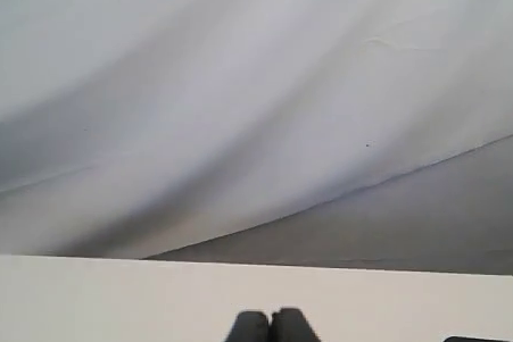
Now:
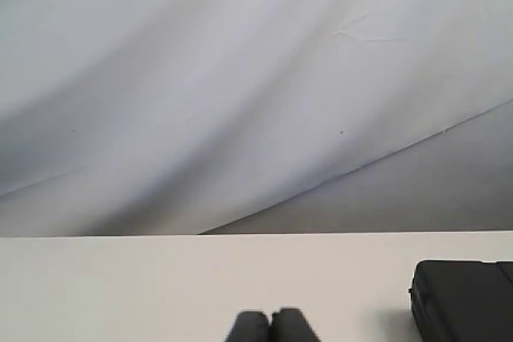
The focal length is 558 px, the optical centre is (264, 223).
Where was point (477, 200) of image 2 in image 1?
[504, 221]
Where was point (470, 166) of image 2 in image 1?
[500, 186]
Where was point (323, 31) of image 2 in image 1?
[354, 37]
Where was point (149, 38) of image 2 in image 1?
[166, 35]
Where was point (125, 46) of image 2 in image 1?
[140, 43]
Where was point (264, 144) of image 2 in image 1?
[283, 153]
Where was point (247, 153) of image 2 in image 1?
[264, 162]
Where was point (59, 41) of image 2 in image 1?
[70, 34]
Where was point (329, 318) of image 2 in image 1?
out of view
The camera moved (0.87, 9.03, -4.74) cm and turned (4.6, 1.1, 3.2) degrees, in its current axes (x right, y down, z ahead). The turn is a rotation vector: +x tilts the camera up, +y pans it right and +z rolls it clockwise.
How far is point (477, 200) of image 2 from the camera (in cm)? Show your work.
Match in image 1: (504, 221)
Lens distortion: small
With the camera's turn undone = (504, 221) rotated by (-4.6, -1.1, -3.2) degrees = (493, 253)
Shift in y = 253 − 200 = 53 px
Pixels from centre = 253 − 223 = 30 px
Depth = (focal length × move down − pixels from centre × move ahead) / shift = (558 × 9.03 − 30 × (-4.74)) / 53 = (5038.74 − (-142.2)) / 53 = 5180.94 / 53 = 97.8 cm
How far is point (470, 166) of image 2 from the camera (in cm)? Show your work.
Match in image 1: (500, 186)
Lens distortion: small
With the camera's turn undone = (500, 186) rotated by (-4.6, -1.1, -3.2) degrees = (486, 218)
Shift in y = 218 − 166 = 52 px
Pixels from centre = 218 − 223 = -5 px
Depth = (focal length × move down − pixels from centre × move ahead) / shift = (558 × 9.03 − (-5) × (-4.74)) / 52 = (5038.74 − 23.7) / 52 = 5015.04 / 52 = 96.4 cm
